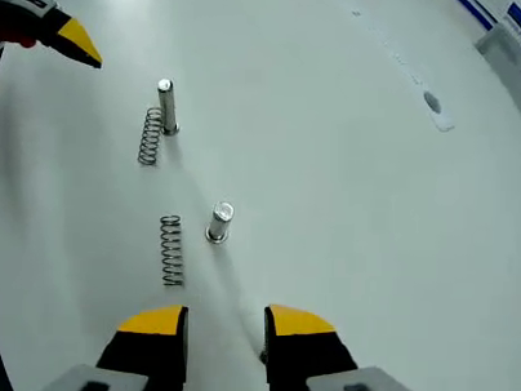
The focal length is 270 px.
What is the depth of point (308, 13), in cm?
35.5
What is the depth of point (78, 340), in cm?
15.6
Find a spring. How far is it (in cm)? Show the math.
Location: (172, 222)
Edges: (169, 215), (174, 285)
Size in pixels = √((174 - 169)² + (285 - 215)²) = 70 px
Real size ≈ 5.3 cm
Distance from the camera = focal length × real size / size in pixels = 270 × 5.3 / 70 = 20.4 cm
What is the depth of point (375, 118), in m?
0.28
